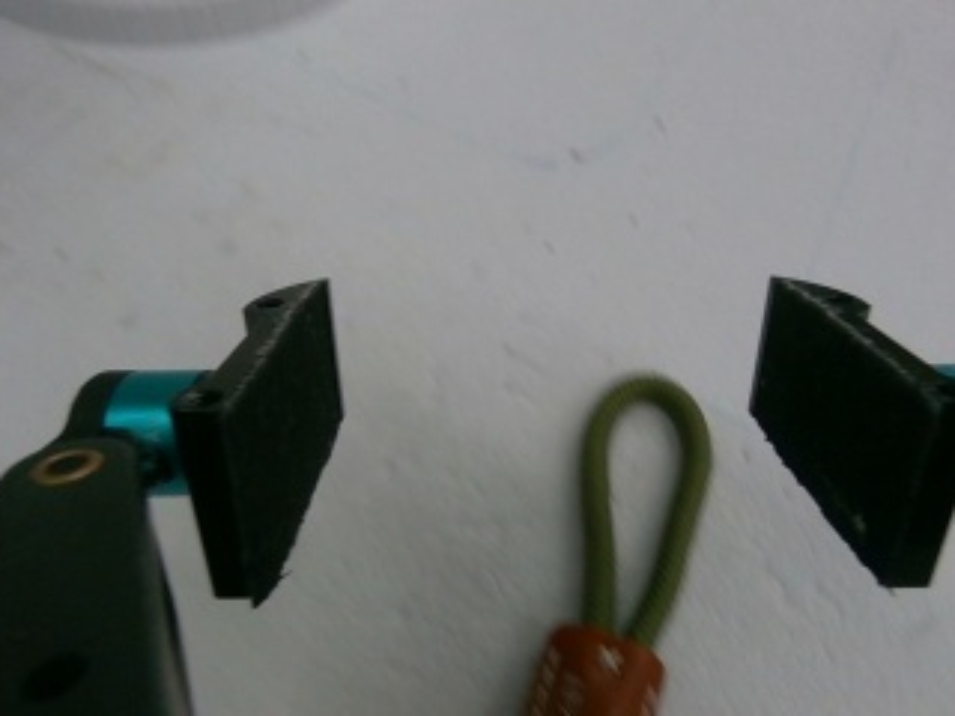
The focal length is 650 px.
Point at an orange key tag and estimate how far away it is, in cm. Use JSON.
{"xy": [598, 678], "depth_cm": 12.0}
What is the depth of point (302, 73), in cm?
22.1
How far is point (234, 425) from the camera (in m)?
0.072
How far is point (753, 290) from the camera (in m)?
0.187
